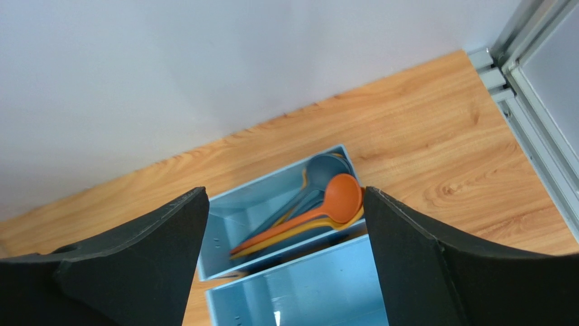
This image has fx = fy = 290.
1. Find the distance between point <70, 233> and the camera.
41.2 centimeters
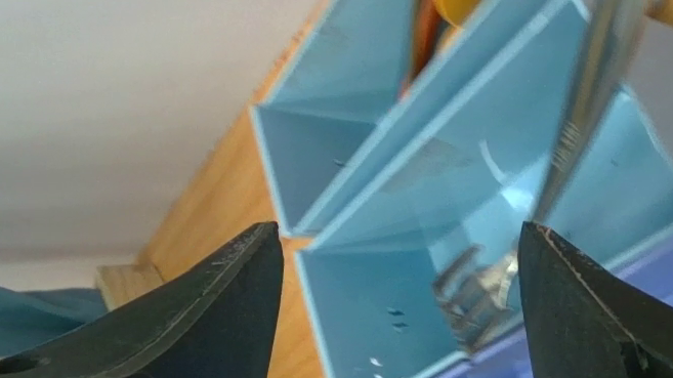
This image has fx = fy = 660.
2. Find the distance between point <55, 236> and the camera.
62.2 centimeters
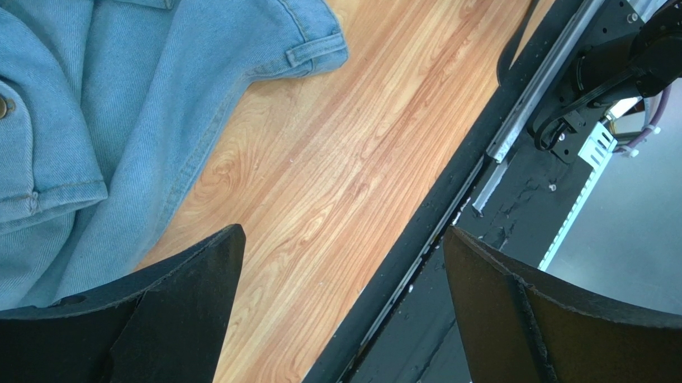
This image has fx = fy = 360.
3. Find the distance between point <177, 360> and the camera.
9.1 centimeters
